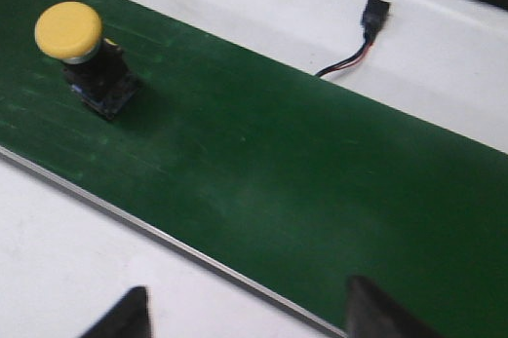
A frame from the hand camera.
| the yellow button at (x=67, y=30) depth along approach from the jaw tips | 16.9 centimetres |
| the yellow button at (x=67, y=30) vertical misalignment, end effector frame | up: 6.0 centimetres |
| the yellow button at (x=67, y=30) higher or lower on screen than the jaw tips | higher |
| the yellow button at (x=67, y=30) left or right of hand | left |
